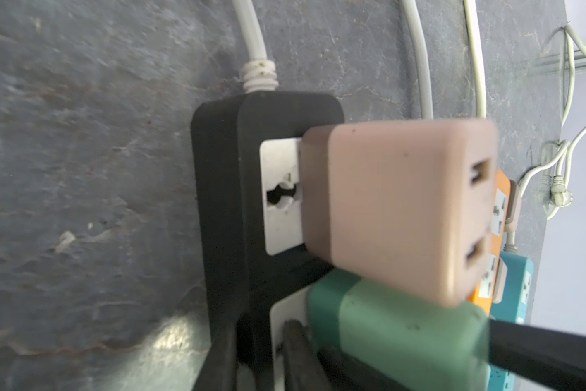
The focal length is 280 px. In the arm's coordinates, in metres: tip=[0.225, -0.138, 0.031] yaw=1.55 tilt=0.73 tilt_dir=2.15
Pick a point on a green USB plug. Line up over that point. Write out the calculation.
Green USB plug: pixel (401, 337)
Where the gripper would land: (251, 342)
Error right in the picture ≈ 0.020 m
Error up in the picture ≈ 0.013 m
Picture right, in the arm's axes = (cos(yaw), sin(yaw)) = (cos(1.55), sin(1.55)) = (0.021, 1.000)
Picture up, in the arm's axes = (-sin(yaw), cos(yaw)) = (-1.000, 0.021)
Move = error right × picture right + error up × picture up = 0.020 × (0.021, 1.000) + 0.013 × (-1.000, 0.021) = (-0.013, 0.020) m
New position = tip + move = (0.225, -0.138) + (-0.013, 0.020) = (0.212, -0.118) m
Length of the move = √((-0.013)² + 0.020²) = 0.024 m
Lined up already (within 0.02 m)? 0.024 ≥ 0.02, so no
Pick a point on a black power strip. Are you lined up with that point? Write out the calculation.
Black power strip: pixel (224, 204)
Where the gripper would land: (251, 342)
Error right in the picture ≈ -0.007 m
Error up in the picture ≈ 0.044 m
Picture right, in the arm's axes = (cos(yaw), sin(yaw)) = (cos(1.55), sin(1.55)) = (0.021, 1.000)
Picture up, in the arm's axes = (-sin(yaw), cos(yaw)) = (-1.000, 0.021)
Move = error right × picture right + error up × picture up = -0.007 × (0.021, 1.000) + 0.044 × (-1.000, 0.021) = (-0.044, -0.006) m
New position = tip + move = (0.225, -0.138) + (-0.044, -0.006) = (0.181, -0.144) m
Length of the move = √((-0.044)² + (-0.006)²) = 0.044 m
Lined up (within 0.02 m)? 0.044 ≥ 0.02, so no
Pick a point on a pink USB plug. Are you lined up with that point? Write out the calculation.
Pink USB plug: pixel (401, 211)
Where the gripper would land: (251, 342)
Error right in the picture ≈ 0.014 m
Error up in the picture ≈ 0.045 m
Picture right, in the arm's axes = (cos(yaw), sin(yaw)) = (cos(1.55), sin(1.55)) = (0.021, 1.000)
Picture up, in the arm's axes = (-sin(yaw), cos(yaw)) = (-1.000, 0.021)
Move = error right × picture right + error up × picture up = 0.014 × (0.021, 1.000) + 0.045 × (-1.000, 0.021) = (-0.045, 0.015) m
New position = tip + move = (0.225, -0.138) + (-0.045, 0.015) = (0.180, -0.123) m
Length of the move = √((-0.045)² + 0.015²) = 0.047 m
Lined up (within 0.02 m)? 0.047 ≥ 0.02, so no
